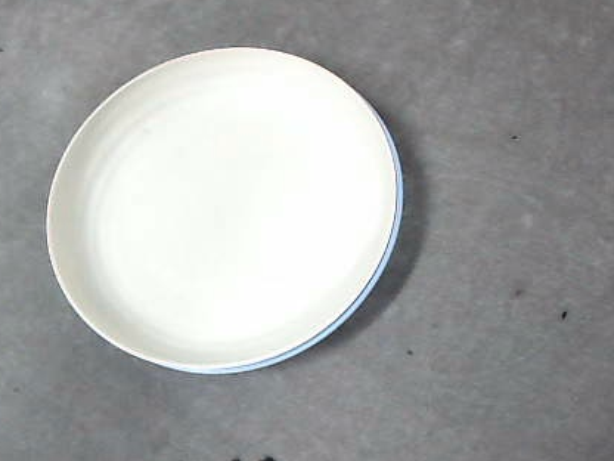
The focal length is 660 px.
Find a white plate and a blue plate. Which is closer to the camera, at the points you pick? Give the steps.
White plate: pixel (225, 207), depth ≈ 40.6 cm
Blue plate: pixel (393, 207), depth ≈ 36.0 cm
Comparison: 36.0 < 40.6
Closer: blue plate
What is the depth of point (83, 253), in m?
0.408
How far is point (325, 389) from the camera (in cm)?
36.2
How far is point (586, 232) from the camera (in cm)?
35.1
